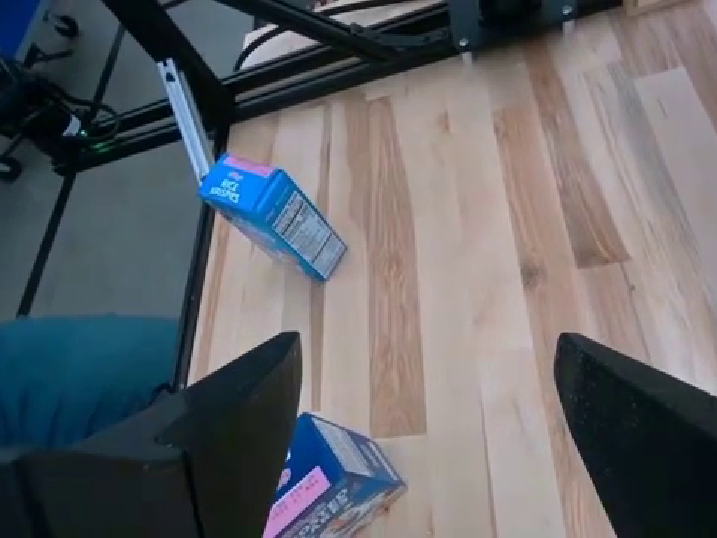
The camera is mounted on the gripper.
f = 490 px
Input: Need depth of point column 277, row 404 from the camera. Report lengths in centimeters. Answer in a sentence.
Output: Looking through the camera, point column 277, row 404 is about 8.8 cm away.
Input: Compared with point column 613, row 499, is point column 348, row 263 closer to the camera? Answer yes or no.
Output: no
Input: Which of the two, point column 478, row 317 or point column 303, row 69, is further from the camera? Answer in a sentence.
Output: Comparing point column 478, row 317 with point column 303, row 69, the object at greater depth is point column 303, row 69.
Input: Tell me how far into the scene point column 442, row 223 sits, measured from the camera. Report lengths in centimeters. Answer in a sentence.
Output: From the viewpoint of this photo, point column 442, row 223 is 44.8 cm away.
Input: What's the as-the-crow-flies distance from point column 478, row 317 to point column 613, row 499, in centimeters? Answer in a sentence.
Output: As the crow flies, point column 478, row 317 to point column 613, row 499 is 31.7 cm.
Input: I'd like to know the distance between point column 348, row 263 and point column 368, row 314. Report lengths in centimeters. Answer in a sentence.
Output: Taking depth into account, point column 348, row 263 and point column 368, row 314 are 5.9 cm apart.
